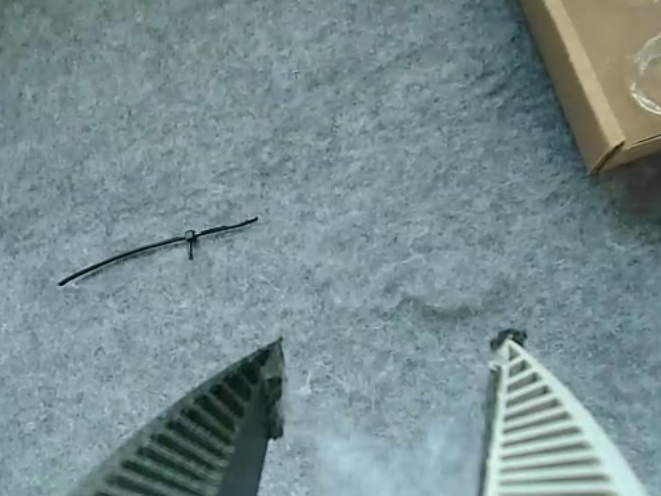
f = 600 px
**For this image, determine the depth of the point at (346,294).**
0.264 m.

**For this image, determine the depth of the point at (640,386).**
0.235 m.

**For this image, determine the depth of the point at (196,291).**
0.282 m.

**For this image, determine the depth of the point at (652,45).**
0.243 m.

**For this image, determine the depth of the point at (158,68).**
0.295 m.

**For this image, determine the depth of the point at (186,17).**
0.293 m.

